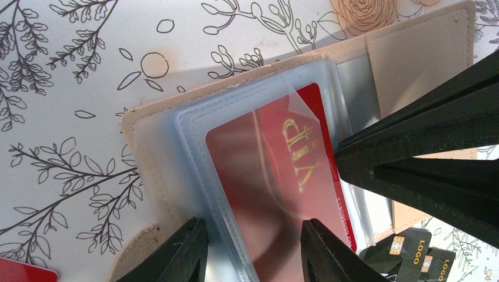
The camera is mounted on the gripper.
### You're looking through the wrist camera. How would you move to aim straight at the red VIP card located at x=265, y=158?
Shift it 0.3 centimeters right and 2.5 centimeters up.

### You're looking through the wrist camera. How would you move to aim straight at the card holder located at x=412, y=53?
Shift it 7.0 centimeters right and 5.9 centimeters up.

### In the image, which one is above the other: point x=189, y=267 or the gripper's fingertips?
In the image, the gripper's fingertips are above point x=189, y=267.

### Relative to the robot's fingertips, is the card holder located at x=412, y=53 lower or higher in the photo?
In the photo, the card holder located at x=412, y=53 appears higher than the robot's fingertips.

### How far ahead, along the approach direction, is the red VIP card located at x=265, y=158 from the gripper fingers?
Looks like 1.2 centimeters.

